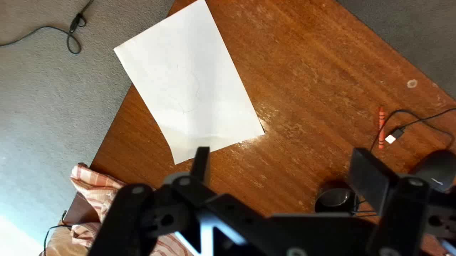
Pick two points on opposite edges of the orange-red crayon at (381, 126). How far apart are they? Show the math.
Actual size ≈ 8.1 cm
Opposite edges: (381, 148), (382, 106)
Size in pixels = √((382 − 381)² + (148 − 106)²) = 42 px
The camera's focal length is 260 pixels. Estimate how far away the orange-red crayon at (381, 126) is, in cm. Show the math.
Distance = focal length × actual size / size in pixels = 260 × 8.1 / 42 = 50.1 cm
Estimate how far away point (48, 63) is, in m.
1.44
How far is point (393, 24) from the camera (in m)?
1.04
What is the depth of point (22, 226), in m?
2.15
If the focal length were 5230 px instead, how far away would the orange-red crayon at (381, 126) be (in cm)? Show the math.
Distance = focal length × actual size / size in pixels = 5230 × 8.1 / 42 = 1008.6 cm
